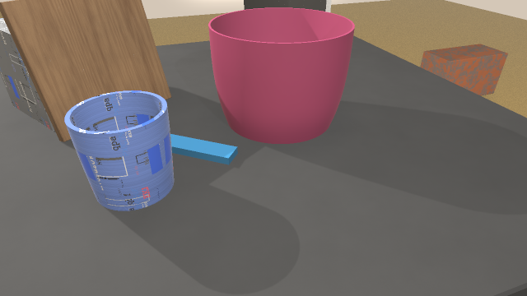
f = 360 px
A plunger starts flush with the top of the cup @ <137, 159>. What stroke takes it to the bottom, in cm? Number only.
6.9
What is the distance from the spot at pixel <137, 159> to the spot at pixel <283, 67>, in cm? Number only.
14.3
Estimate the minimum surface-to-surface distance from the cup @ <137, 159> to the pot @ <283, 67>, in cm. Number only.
7.2
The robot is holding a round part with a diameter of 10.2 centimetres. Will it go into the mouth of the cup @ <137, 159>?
No.
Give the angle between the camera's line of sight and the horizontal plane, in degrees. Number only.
32
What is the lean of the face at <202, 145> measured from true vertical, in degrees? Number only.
90
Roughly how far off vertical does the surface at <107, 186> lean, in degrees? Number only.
4
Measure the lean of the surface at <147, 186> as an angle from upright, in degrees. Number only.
4
